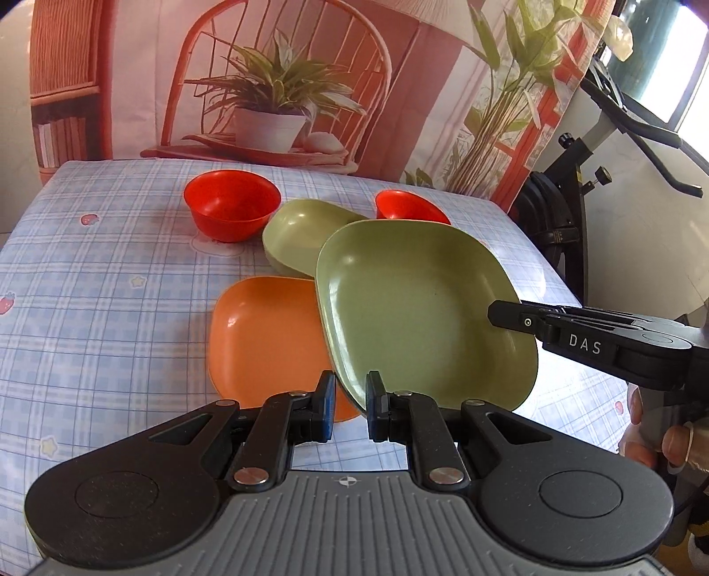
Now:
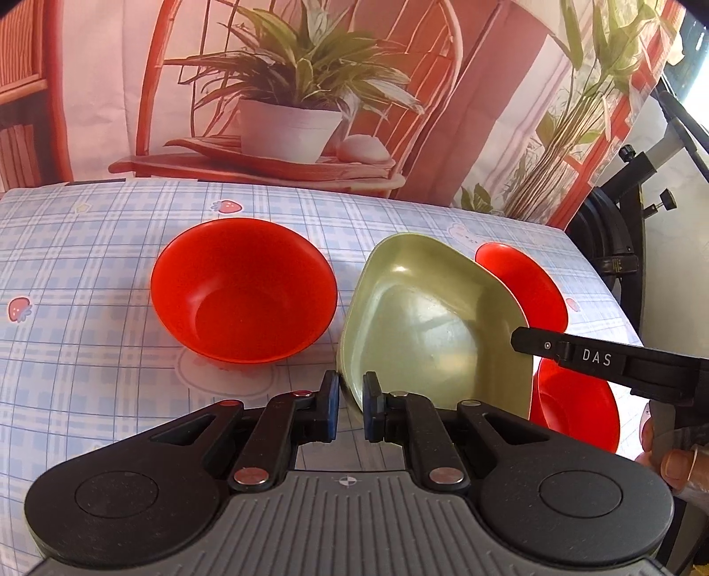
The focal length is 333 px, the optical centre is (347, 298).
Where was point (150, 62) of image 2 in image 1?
[175, 81]
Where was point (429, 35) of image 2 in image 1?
[365, 57]
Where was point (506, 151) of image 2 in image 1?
[439, 141]
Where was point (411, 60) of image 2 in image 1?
[353, 76]
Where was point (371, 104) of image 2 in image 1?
[326, 109]
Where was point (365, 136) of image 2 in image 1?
[324, 133]
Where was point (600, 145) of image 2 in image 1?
[530, 133]
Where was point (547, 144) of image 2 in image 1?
[476, 133]
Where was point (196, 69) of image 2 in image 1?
[206, 87]
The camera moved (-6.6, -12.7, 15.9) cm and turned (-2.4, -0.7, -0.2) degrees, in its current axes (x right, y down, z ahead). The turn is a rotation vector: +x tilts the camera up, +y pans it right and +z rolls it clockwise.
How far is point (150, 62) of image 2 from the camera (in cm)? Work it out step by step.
Match in image 1: (175, 81)
Lens distortion: too large to triangulate
Depth ≈ 26.6 cm
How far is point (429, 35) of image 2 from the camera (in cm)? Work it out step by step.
Match in image 1: (365, 57)
Lens distortion: too large to triangulate
Depth ≈ 32.3 cm
